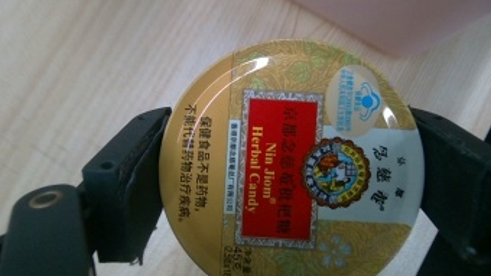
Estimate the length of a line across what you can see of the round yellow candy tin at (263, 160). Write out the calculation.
True size ≈ 6.4 cm
Edge pixels: (161, 160), (422, 160)
Apparent size = 422 − 161 = 261 px
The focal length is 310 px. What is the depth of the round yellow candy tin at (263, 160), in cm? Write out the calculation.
Depth = focal length × true size / apparent size = 310 × 6.4 / 261 = 7.6 cm
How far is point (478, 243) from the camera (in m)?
0.07
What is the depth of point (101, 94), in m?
0.20
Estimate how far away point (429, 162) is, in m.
0.08
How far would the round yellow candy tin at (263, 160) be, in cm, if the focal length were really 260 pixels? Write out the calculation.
Depth = focal length × true size / apparent size = 260 × 6.4 / 261 = 6.4 cm
